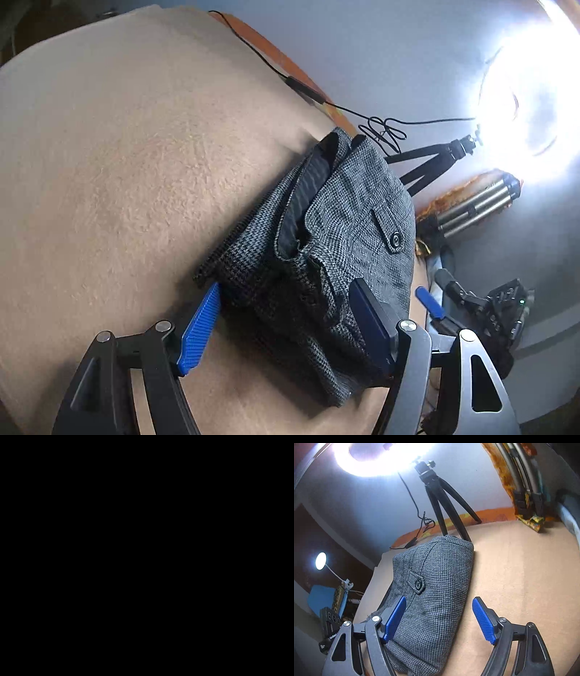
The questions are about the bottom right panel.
Answer this for the image: the black tripod at <442, 502> closer to the camera than the point at <453, 656>? no
Based on this photo, what's the distance between the black tripod at <442, 502> and the pants at <437, 579>? 5.6 inches
checking depth order, the pants at <437, 579> or the point at <370, 574> nearer the camera? the pants at <437, 579>
Looking at this photo, what's the depth of the point at <502, 569>? 6.2 inches
How far do you reckon the point at <527, 539> is from the point at <502, 569>? 3.2 inches
For this image, determine the depth of the point at <482, 578>. 6.8 inches
